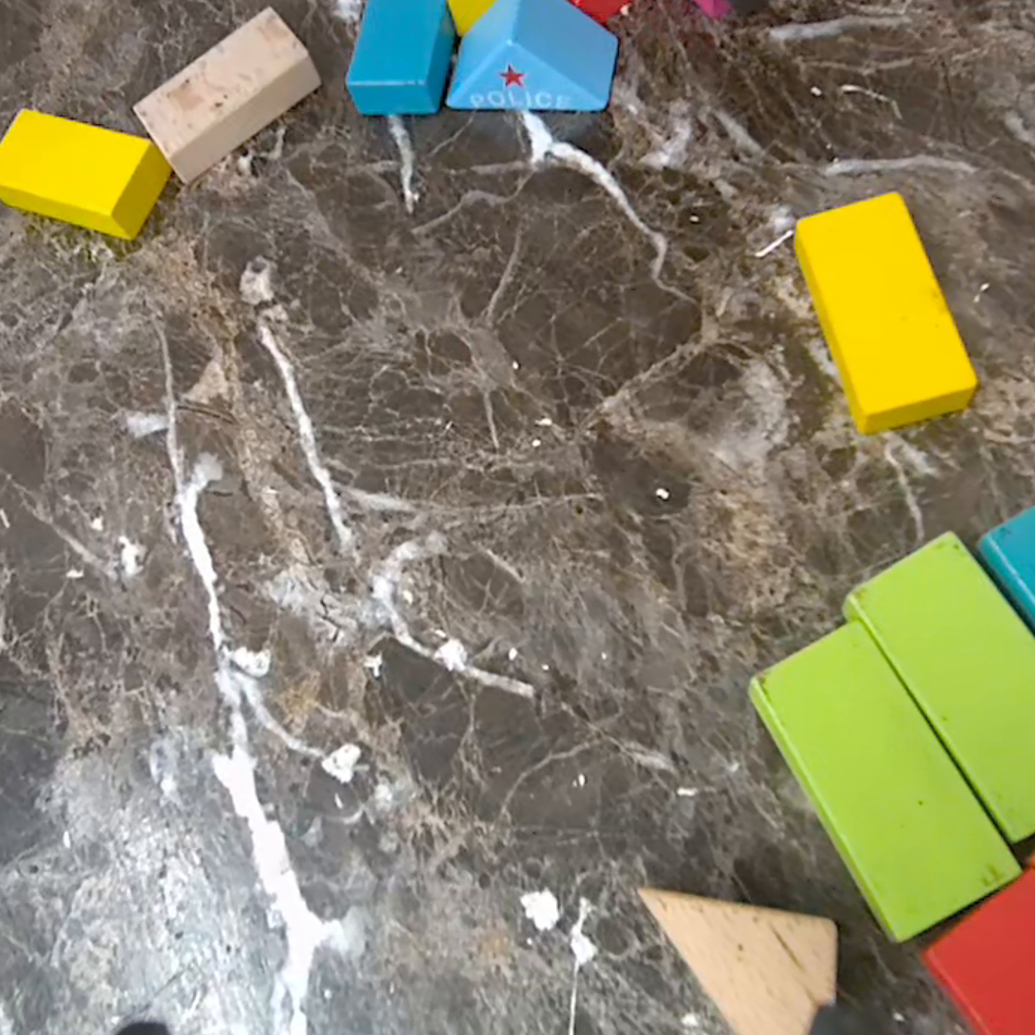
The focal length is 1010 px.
Prompt: The length of the lone yellow brick @ (881,310) is what? Use inches. Return JSON.
Response: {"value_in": 2.4}

Prompt: check: width of the lone yellow brick @ (881,310) < 2 inches? Return JSON.
Response: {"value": true}

Prompt: Say the depth of the lone yellow brick @ (881,310). Use inches. Return JSON.
Response: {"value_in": 10.5}

Prompt: Camera-to-bare wood wedge @ (750,969) range? Use inches. Return JSON.
Response: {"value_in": 8.1}

